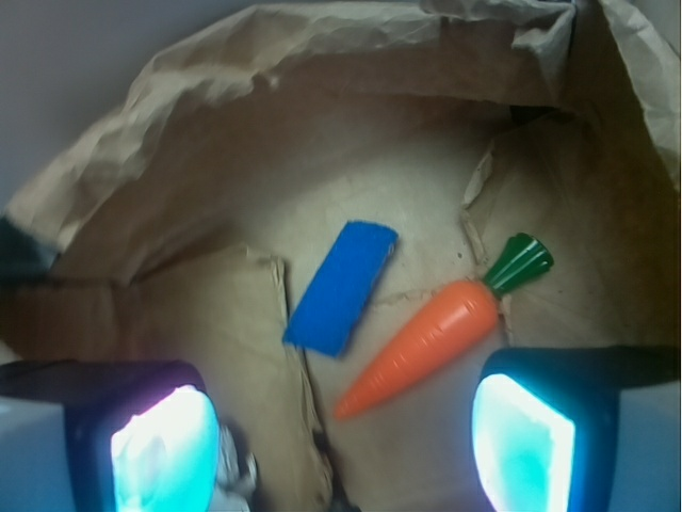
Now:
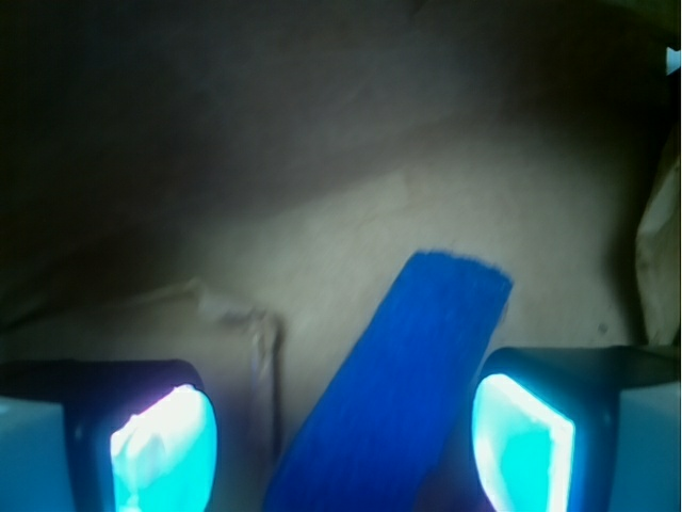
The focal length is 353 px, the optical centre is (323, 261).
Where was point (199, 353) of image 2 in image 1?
[247, 280]
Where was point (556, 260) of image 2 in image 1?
[433, 219]
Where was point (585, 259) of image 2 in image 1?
[449, 217]
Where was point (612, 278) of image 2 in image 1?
[465, 227]
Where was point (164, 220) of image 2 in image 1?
[222, 213]
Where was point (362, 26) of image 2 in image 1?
[310, 110]
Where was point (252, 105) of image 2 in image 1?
[261, 153]
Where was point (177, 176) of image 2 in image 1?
[227, 190]
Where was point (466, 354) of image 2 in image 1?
[369, 269]
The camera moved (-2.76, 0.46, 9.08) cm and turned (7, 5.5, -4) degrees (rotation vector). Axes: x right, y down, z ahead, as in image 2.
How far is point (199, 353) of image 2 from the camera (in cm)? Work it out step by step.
In image 1: (247, 280)
Lens distortion: small
With the camera's turn undone = (247, 280) rotated by (-7, -5.5, 4) degrees = (207, 318)
Shift in y = 318 - 353 = -35 px
Pixels from centre = 318 - 261 = 57 px
Depth = (focal length * move down - pixels from centre * move ahead) / shift = (353 * 0.46 - 57 * 9.08) / (-35) = (162.38 - 517.56) / (-35) = -355.18 / (-35) = 10.1 cm
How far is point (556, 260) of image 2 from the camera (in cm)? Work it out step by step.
In image 1: (433, 219)
Lens distortion: too large to triangulate
Depth by eye: about 9.8 cm
